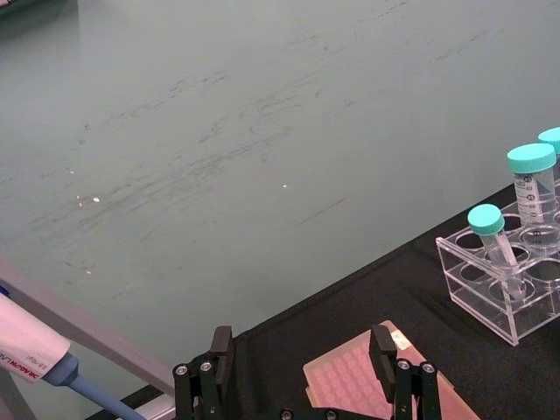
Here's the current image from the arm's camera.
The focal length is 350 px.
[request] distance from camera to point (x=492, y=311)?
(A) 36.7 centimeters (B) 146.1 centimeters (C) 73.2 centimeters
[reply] (A)
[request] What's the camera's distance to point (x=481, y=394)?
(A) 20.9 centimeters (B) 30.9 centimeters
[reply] (B)
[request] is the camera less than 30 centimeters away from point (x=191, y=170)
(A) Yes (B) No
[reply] (B)
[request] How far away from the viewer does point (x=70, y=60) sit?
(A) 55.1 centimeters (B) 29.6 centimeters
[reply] (A)
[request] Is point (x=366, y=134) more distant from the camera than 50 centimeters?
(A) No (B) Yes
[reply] (B)
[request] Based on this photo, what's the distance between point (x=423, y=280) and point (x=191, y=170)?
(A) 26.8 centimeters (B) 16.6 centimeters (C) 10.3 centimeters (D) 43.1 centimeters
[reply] (D)
